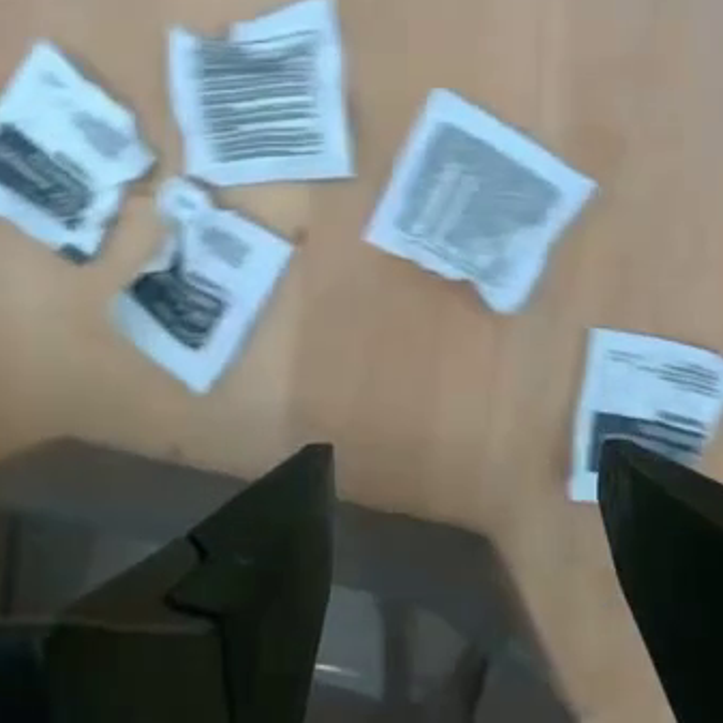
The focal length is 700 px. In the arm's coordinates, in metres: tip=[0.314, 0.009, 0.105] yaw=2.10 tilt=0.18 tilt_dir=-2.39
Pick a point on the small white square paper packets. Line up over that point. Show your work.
Small white square paper packets: at (260, 93)
Going straight down, the gripper lands at: (447, 344)
Gap right in the image ~ -0.055 m
Gap up in the image ~ 0.076 m
Image right, in the arm's axes = (cos(yaw), sin(yaw)) = (cos(2.10), sin(2.10)) = (-0.505, 0.863)
Image up, in the arm's axes = (-sin(yaw), cos(yaw)) = (-0.863, -0.505)
Move = gap right * image right + gap up * image up = -0.055 * (-0.505, 0.863) + 0.076 * (-0.863, -0.505) = (-0.038, -0.086) m
Goal = tip + move = (0.314, 0.009) + (-0.038, -0.086) = (0.276, -0.077) m
Distance to move = sqrt((-0.038)**2 + (-0.086)**2) = 0.094 m
Lined up already (within 0.02 m)? 0.094 >= 0.02, so no
